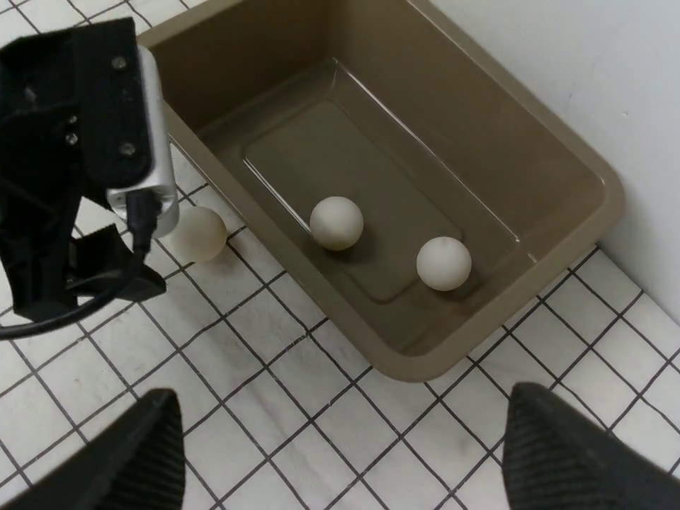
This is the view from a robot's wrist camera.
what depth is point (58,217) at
Somewhere near 289 mm.

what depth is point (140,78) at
Somewhere near 269 mm.

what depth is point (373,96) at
Somewhere near 569 mm.

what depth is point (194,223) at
Somewhere near 452 mm.

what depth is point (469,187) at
Somewhere near 538 mm.

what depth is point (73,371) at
Somewhere near 423 mm.

